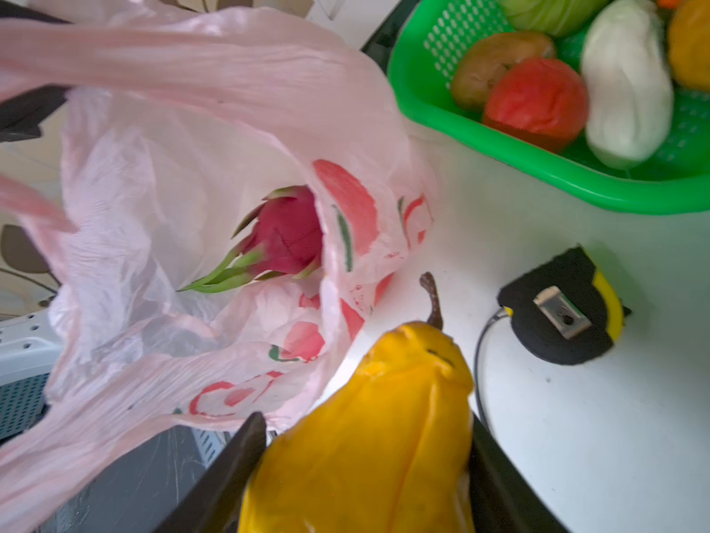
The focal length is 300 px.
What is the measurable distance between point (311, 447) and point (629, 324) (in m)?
0.253

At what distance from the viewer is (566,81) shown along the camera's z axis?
0.208 m

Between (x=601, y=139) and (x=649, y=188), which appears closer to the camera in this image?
(x=649, y=188)

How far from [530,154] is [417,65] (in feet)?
0.487

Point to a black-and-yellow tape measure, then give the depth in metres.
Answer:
[564, 313], 0.207 metres

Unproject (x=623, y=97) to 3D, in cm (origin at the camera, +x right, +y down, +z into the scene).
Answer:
(19.0, -11.2, 20.5)

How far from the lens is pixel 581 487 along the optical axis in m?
0.208

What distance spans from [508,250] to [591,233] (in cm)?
6.1

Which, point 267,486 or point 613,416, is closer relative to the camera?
point 267,486

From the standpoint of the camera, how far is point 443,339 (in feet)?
0.277

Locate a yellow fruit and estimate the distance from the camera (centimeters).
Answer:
[402,369], 7.8 centimeters

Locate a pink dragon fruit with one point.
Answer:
[286, 231]

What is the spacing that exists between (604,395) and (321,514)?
0.787ft

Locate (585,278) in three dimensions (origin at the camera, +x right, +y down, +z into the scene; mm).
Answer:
(162, 8, 207)

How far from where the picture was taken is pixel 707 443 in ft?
0.597

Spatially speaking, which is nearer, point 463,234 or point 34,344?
point 463,234

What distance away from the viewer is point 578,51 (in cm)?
26.1

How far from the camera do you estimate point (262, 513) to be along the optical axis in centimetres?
6.4

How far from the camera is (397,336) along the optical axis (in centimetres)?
8.4

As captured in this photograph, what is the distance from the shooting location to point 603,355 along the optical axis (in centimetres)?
19.8
